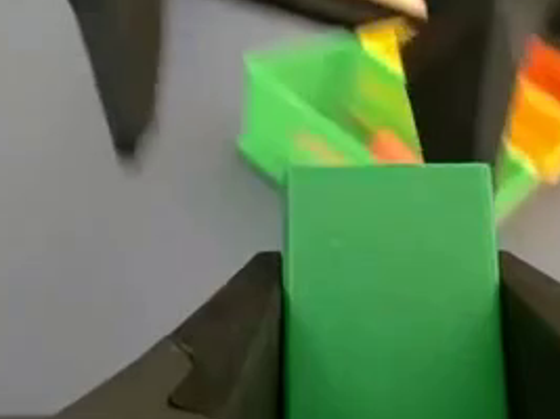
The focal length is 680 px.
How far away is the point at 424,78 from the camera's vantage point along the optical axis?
0.499 ft

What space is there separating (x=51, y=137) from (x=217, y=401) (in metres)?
0.288

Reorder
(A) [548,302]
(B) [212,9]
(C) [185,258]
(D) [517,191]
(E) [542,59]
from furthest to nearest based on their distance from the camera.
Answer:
1. (E) [542,59]
2. (B) [212,9]
3. (D) [517,191]
4. (C) [185,258]
5. (A) [548,302]

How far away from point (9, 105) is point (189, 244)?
114mm

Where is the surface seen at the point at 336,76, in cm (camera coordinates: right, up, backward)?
(3.6, 8.4, -42.3)

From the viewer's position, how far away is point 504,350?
0.292ft

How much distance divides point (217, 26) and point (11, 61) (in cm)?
16.5

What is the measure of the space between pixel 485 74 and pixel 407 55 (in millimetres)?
31

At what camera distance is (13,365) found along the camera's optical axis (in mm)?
234

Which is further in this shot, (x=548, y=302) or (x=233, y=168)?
(x=233, y=168)

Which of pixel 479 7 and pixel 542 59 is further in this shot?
pixel 542 59

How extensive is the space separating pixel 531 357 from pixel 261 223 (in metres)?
0.260

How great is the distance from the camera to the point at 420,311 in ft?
0.293

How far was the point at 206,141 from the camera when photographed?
0.371 meters

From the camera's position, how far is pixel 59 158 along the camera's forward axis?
0.318m

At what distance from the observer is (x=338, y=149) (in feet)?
1.081

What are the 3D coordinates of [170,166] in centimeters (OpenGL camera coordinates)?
(-5.4, 2.2, -34.4)

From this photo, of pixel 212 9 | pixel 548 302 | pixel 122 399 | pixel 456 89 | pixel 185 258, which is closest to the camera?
pixel 122 399

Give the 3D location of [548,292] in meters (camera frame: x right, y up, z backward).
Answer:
(0.035, -0.011, -0.087)

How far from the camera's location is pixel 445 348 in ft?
0.289

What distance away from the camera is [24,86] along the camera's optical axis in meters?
0.348

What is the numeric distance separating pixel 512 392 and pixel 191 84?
34.8 cm

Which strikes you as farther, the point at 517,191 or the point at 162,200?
the point at 517,191
